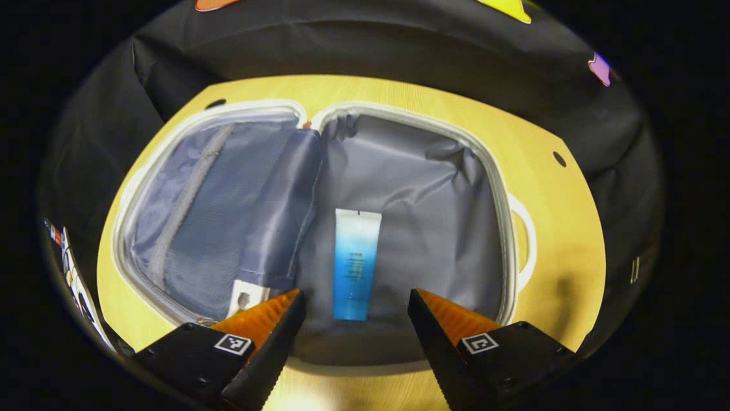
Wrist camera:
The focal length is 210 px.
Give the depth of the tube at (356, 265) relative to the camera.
0.169 m
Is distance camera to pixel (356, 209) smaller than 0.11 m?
no
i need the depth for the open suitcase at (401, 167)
0.251 m
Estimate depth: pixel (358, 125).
0.239 m
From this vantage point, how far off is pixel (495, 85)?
0.331 m
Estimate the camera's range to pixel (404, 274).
0.186 m
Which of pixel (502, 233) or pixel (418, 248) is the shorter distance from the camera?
pixel (502, 233)
